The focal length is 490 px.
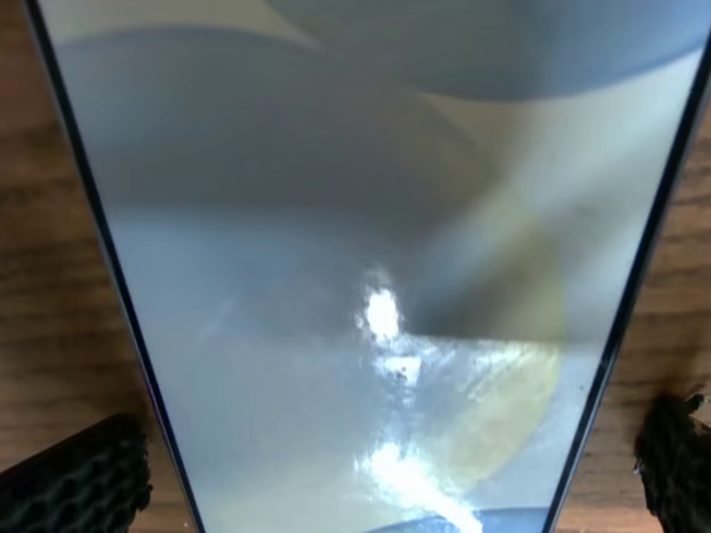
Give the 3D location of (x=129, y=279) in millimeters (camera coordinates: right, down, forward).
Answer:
(-34, 2, 75)

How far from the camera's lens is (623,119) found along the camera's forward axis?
5.8 centimetres

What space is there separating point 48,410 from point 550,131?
105 mm

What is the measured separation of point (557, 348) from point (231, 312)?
2.04 inches

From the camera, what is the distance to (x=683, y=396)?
8.7 centimetres

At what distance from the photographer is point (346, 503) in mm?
99

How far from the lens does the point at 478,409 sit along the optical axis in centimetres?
8.3

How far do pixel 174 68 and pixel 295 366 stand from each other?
47 millimetres

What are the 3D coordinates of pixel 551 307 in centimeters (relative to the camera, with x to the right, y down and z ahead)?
(3.0, 0.6, 7.2)

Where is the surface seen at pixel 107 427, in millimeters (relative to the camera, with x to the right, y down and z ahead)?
(-42, 28, 85)

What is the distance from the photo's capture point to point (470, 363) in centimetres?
7.8

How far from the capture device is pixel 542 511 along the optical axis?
0.097 meters

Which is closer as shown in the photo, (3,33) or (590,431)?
(3,33)

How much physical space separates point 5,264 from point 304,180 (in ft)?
0.177

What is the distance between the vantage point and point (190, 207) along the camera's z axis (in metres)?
0.068

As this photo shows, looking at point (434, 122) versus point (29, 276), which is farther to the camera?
point (29, 276)

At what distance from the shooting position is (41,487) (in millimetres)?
69

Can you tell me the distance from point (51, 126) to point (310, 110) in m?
0.037

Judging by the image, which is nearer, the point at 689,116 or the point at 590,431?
the point at 689,116

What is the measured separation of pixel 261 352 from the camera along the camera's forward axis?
8.1cm

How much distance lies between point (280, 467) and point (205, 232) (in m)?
0.051
